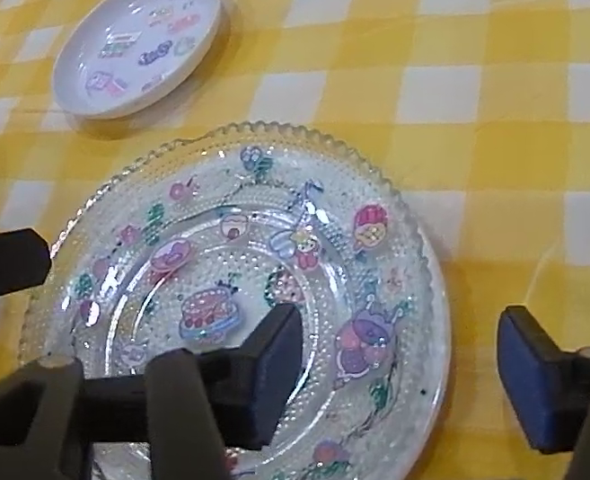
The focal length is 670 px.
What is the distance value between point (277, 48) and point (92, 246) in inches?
4.56

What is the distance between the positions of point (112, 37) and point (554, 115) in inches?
8.99

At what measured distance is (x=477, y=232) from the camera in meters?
0.21

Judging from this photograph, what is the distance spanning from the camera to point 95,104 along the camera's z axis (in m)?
0.31

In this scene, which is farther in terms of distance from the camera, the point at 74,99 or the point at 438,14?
the point at 74,99

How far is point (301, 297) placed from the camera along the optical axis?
0.20 m

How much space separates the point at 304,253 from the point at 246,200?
1.28 inches

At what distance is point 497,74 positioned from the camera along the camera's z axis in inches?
9.14

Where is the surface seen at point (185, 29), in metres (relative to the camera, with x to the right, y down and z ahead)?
(-0.055, -0.099, 0.310)

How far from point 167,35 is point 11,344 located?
6.34 inches

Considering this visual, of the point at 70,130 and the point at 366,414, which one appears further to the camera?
the point at 70,130

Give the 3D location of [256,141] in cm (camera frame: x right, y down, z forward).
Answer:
(-1.4, -3.5, 23.8)

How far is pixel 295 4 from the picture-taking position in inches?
11.59

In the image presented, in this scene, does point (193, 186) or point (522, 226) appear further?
point (193, 186)

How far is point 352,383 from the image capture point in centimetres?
18.5

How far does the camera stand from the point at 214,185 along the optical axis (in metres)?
0.24

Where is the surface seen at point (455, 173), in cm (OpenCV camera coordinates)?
(5.3, -2.2, 21.9)

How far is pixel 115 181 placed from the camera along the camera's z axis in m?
0.26

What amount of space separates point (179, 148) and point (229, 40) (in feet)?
0.25

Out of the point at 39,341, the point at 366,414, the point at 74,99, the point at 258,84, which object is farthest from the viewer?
the point at 74,99

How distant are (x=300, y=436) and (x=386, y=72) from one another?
0.14 meters

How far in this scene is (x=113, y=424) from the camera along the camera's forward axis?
0.308ft

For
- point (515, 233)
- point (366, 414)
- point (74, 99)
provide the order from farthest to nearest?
point (74, 99), point (515, 233), point (366, 414)
